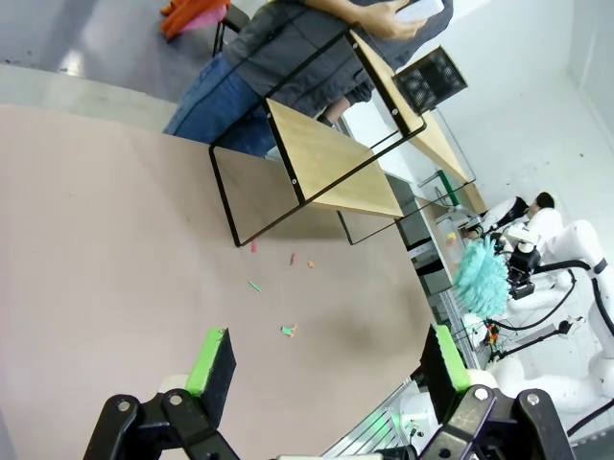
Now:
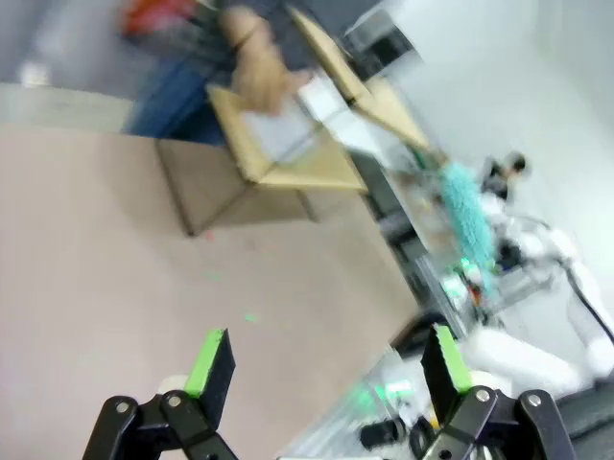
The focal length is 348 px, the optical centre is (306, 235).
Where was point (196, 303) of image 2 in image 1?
[236, 312]
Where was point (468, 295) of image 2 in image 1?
[486, 333]
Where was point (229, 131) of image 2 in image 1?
[288, 146]
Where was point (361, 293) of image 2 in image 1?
[389, 320]
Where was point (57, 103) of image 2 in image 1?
[99, 97]
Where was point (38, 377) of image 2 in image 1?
[70, 368]
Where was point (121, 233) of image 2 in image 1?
[169, 233]
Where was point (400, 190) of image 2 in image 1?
[432, 222]
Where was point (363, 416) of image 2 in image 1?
[377, 441]
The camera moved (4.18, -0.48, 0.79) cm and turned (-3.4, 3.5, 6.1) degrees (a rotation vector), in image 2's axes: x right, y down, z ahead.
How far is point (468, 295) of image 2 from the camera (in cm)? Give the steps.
In image 1: (486, 333)
Lens distortion: too large to triangulate
Estimated depth ≈ 198.2 cm
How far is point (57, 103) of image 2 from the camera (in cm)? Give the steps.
In image 1: (99, 97)
Lens distortion: too large to triangulate
Estimated depth ≈ 129.5 cm
